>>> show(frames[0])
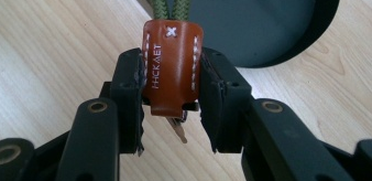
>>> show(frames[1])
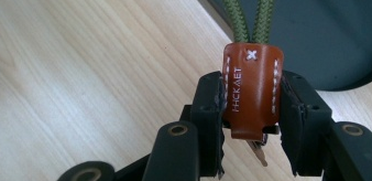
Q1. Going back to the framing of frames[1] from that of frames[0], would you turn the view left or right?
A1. left

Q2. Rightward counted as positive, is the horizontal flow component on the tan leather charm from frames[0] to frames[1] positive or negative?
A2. positive

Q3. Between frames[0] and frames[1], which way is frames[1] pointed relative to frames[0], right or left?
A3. left

